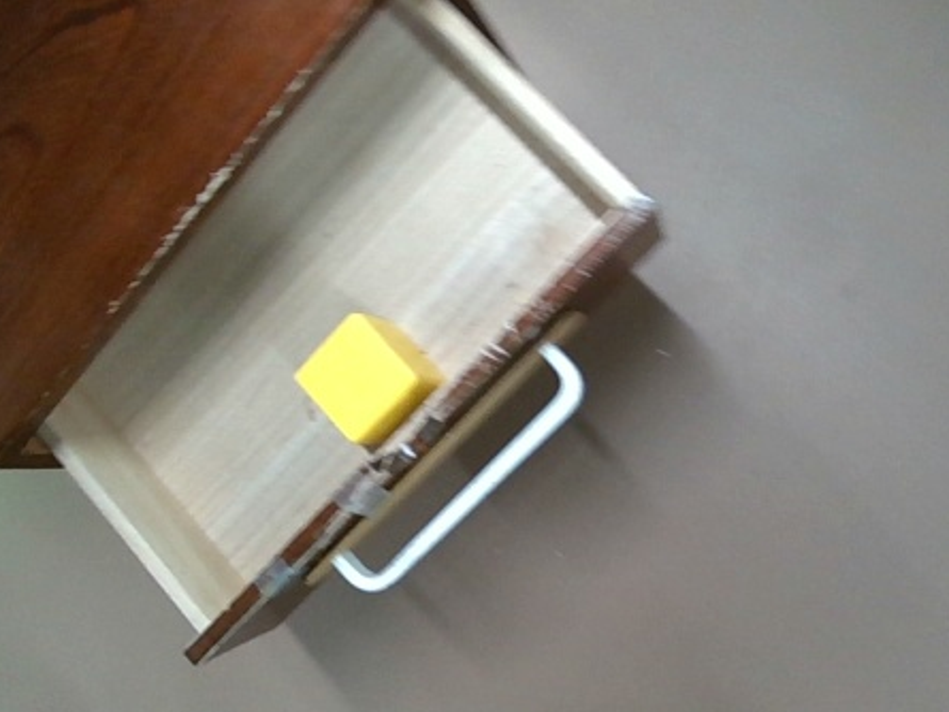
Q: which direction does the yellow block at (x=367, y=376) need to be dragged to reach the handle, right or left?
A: right
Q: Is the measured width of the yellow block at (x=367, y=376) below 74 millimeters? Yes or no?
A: yes
